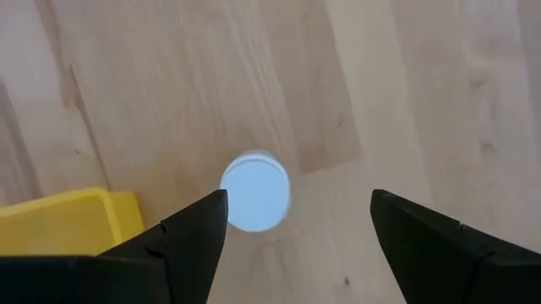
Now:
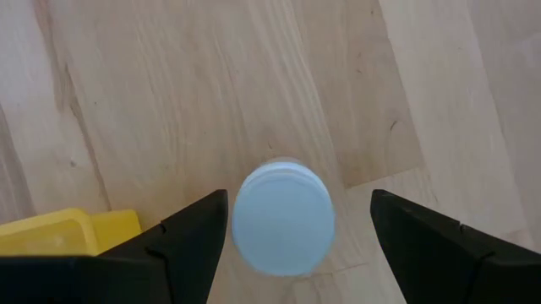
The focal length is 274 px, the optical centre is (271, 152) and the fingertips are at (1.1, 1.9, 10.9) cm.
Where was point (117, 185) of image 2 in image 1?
[116, 170]
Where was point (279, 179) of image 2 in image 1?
[252, 165]
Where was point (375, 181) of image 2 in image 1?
[326, 169]
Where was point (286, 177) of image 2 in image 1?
[258, 164]
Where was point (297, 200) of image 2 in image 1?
[265, 180]
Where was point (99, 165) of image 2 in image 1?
[101, 154]
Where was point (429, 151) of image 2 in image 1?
[367, 146]
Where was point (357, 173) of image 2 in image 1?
[312, 162]
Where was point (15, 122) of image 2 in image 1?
[24, 117]
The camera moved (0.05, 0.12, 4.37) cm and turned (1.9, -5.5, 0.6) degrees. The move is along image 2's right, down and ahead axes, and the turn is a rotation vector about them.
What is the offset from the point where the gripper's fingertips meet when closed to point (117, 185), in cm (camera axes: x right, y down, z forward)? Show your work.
In image 1: (116, 170)
Lens distortion: small
Without the rotation = (116, 170) rotated by (-1.9, 5.5, -0.6) degrees = (149, 180)
Shift in x = 149 − 117 = 32 px
Pixels from centre = 149 − 271 = -122 px
Depth = (focal length × move right − pixels from centre × move ahead) ÷ shift = (274 × 0.05 − (-122) × 4.37) ÷ 32 = (13.7 − (-533.14)) ÷ 32 = 546.84 ÷ 32 = 17.1 cm
Right of the camera = (x − centre x) × depth ÷ focal length = (117 − 271) × 17.1 ÷ 274 = -9.6 cm
Down from the camera = (y − centre y) × depth ÷ focal length = (185 − 152) × 17.1 ÷ 274 = 2.1 cm
Offset = (right, down, depth) − fingertips = (-9.6, 2.1, 17.1) − (1.1, 1.9, 10.9) = (-10.7, 0.2, 6.2) cm
Between the fingers? no
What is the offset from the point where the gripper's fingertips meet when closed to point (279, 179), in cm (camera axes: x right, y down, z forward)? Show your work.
In image 1: (252, 165)
Lens distortion: small
Without the rotation = (252, 165) rotated by (-1.9, 5.5, -0.6) degrees = (279, 174)
Shift in y = 174 − 179 = -5 px, too small to triangulate
Estimated depth ≈ 9.8 cm
Right of the camera = (x − centre x) × depth ÷ focal length = (279 − 271) × 9.8 ÷ 274 = 0.3 cm
Down from the camera = (y − centre y) × depth ÷ focal length = (179 − 152) × 9.8 ÷ 274 = 1.0 cm
Offset = (right, down, depth) − fingertips = (0.3, 1.0, 9.8) − (1.1, 1.9, 10.9) = (-0.8, -0.9, -1.1) cm
Between the fingers? maybe
